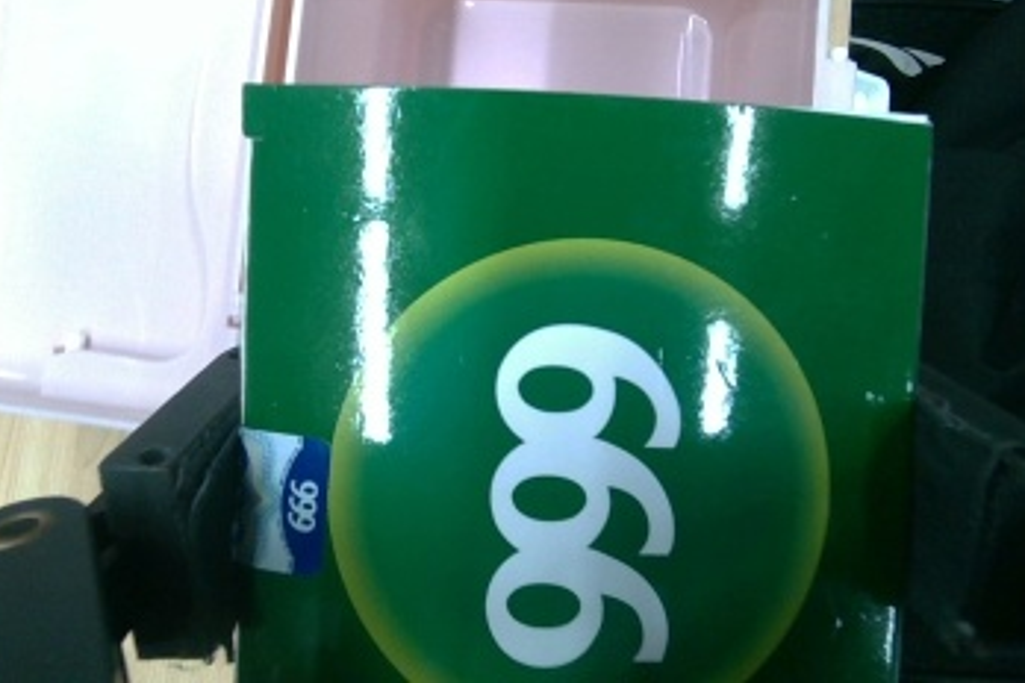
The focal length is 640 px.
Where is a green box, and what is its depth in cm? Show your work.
Position in the image: (584, 316)
Edge pixels: (245, 383), (910, 392)
Apparent size = √((910 − 245)² + (392 − 383)²) = 665 px
Real size ≈ 7.7 cm
Distance = focal length × real size / apparent size = 640 × 7.7 / 665 = 7.4 cm
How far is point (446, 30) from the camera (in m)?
0.315
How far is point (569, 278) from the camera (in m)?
0.071
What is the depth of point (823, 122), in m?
0.071
